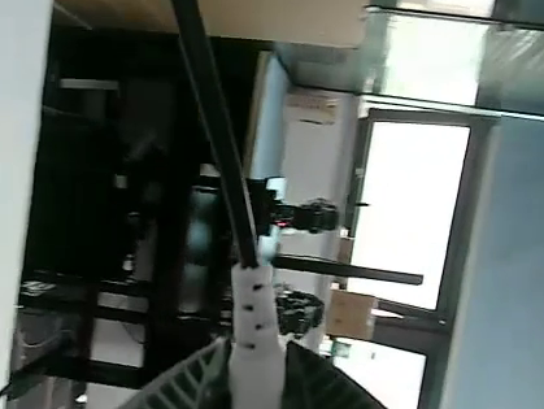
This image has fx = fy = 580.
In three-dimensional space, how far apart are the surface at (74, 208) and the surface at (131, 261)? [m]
0.221

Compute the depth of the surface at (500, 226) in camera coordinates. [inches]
92.9

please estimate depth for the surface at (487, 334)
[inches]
92.3

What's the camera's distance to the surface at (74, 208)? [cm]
169.6

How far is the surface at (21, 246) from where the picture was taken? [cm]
51.3

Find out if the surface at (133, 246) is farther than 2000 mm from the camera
no

